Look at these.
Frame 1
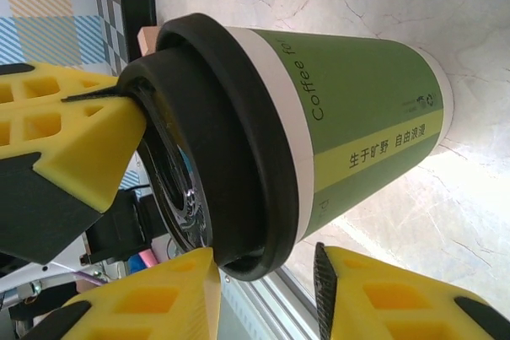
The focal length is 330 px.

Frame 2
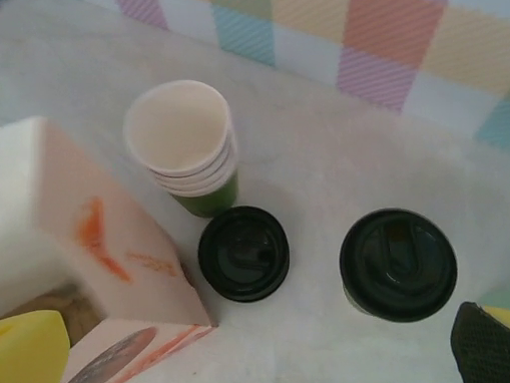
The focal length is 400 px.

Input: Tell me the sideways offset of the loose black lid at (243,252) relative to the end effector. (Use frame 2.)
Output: left 1.6 cm
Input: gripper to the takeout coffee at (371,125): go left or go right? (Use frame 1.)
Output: right
